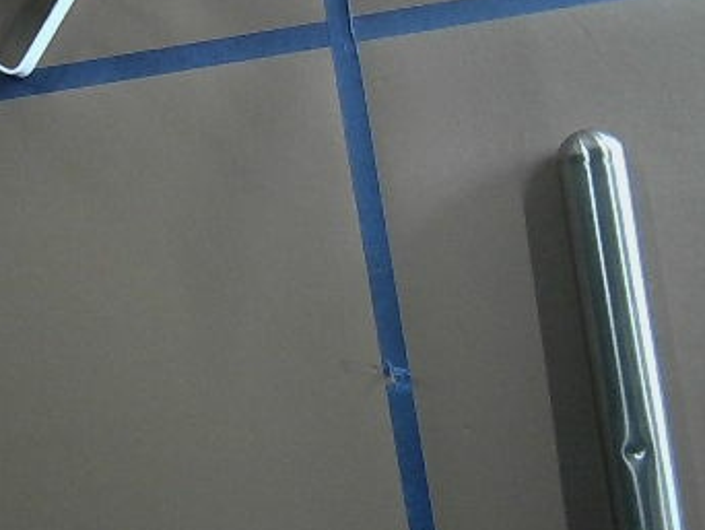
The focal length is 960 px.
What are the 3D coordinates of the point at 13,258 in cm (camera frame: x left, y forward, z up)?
(13.0, 35.8, 0.2)

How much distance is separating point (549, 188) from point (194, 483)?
17.7cm

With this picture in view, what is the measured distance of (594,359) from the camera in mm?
371

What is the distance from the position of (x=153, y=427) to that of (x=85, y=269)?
0.067 meters

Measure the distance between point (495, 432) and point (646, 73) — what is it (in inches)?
5.87

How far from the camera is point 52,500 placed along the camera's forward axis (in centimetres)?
36.7

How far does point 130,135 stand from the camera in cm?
35.8

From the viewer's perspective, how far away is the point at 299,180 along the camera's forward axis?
0.366 metres

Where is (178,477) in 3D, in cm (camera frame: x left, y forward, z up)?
(6.7, 37.1, -8.2)

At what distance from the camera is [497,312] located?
377 millimetres

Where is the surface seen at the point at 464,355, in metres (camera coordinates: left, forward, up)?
(-0.043, 0.377, -0.035)

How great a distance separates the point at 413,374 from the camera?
376 millimetres

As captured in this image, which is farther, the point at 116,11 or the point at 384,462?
the point at 384,462

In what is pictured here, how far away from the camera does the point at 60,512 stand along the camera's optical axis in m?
0.368

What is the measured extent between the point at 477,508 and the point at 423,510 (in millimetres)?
21

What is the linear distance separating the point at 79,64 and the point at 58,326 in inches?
3.96

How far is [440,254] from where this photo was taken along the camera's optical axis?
373mm

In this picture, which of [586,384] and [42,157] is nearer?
[42,157]

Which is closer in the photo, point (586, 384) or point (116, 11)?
point (116, 11)

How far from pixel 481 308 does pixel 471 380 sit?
0.028 meters

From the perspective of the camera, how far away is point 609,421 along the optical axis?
37.0 cm
